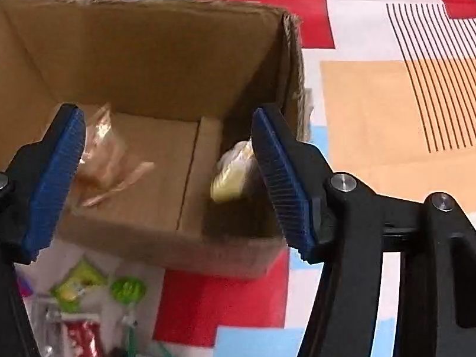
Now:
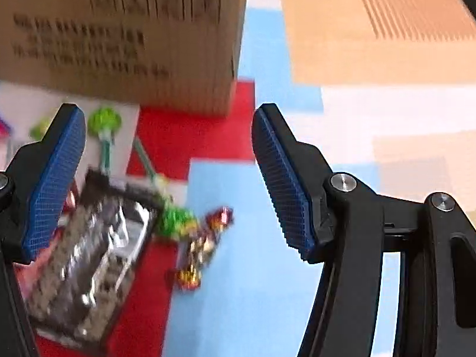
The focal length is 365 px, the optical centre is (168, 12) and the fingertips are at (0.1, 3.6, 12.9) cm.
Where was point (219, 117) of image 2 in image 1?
[252, 279]
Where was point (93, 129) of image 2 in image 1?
[115, 297]
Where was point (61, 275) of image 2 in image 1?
out of view
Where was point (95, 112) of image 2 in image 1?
[116, 286]
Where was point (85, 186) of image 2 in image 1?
out of view
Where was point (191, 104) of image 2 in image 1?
[221, 264]
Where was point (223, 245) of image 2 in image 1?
out of view
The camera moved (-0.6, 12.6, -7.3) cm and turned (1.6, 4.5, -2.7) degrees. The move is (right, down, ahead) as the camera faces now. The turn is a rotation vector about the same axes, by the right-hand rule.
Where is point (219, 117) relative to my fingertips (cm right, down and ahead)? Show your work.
Match in image 1: (252, 279)
Lens distortion: too large to triangulate
Estimated depth ≈ 29.0 cm
Right of the camera ≈ 4.2 cm
Down from the camera ≈ 8.6 cm
Offset = (right, down, depth) − fingertips = (4.2, 8.6, 29.0) − (0.1, 3.6, 12.9) = (4.1, 5.0, 16.1) cm
Between the fingers? no
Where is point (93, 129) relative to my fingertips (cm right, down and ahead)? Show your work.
Match in image 1: (115, 297)
Lens distortion: too large to triangulate
Estimated depth ≈ 26.9 cm
Right of the camera ≈ -5.9 cm
Down from the camera ≈ 9.0 cm
Offset = (right, down, depth) − fingertips = (-5.9, 9.0, 26.9) − (0.1, 3.6, 12.9) = (-6.0, 5.4, 14.0) cm
Between the fingers? no
